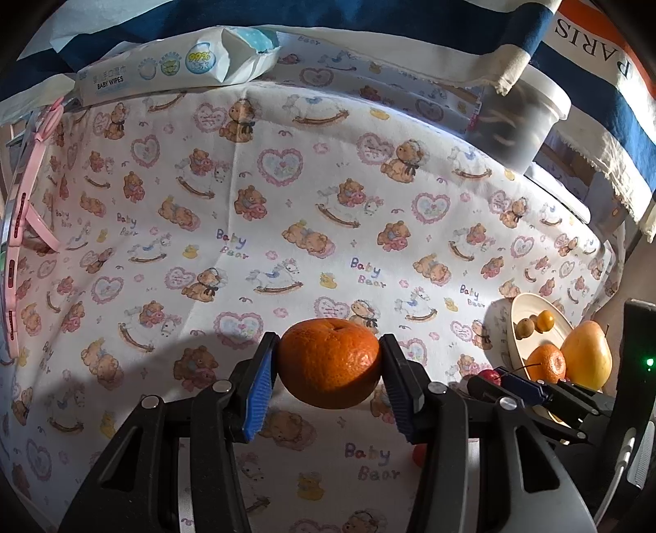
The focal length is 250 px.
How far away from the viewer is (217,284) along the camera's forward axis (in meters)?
0.20

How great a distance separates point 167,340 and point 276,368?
0.319ft

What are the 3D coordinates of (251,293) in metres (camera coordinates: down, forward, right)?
(0.016, 0.196, -0.060)

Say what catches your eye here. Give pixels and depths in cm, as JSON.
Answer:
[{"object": "counter", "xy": [287, 185], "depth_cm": 19.3}, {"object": "round orange mandarin", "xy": [330, 363], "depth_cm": 9.5}]

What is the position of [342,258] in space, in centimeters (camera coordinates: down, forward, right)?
(-1.4, 24.1, 1.5)

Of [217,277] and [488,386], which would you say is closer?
[488,386]

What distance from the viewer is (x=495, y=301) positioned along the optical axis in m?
0.26

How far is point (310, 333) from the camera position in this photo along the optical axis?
105 millimetres

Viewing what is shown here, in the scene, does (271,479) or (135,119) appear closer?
(271,479)

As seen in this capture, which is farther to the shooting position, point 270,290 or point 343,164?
point 270,290

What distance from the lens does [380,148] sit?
0.17 m

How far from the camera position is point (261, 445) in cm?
11.8

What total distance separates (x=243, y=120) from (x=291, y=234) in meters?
0.11

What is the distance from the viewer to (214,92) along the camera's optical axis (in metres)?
0.14

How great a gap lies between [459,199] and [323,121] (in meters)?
0.14

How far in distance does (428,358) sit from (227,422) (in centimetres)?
17.1

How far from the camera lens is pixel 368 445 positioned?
13.1 centimetres

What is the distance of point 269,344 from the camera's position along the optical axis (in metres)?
0.11
